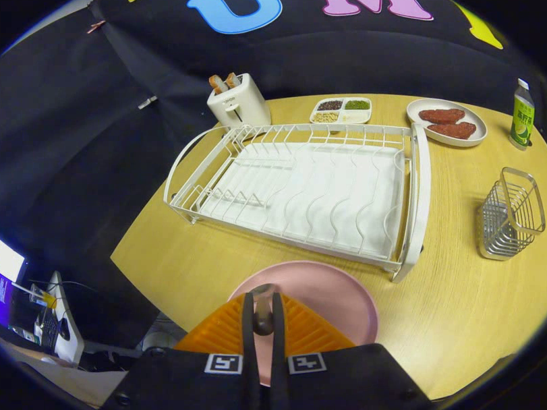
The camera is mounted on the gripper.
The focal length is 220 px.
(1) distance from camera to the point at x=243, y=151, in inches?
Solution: 20.6 inches
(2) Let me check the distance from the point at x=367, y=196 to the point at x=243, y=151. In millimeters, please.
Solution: 327 millimeters
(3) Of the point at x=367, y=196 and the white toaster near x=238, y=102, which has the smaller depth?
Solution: the point at x=367, y=196
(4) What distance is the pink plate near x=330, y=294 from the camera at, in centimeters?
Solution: 24.0 centimeters
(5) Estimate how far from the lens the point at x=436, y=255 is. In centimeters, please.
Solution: 22.5 centimeters
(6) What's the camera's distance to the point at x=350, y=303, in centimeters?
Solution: 22.5 centimeters
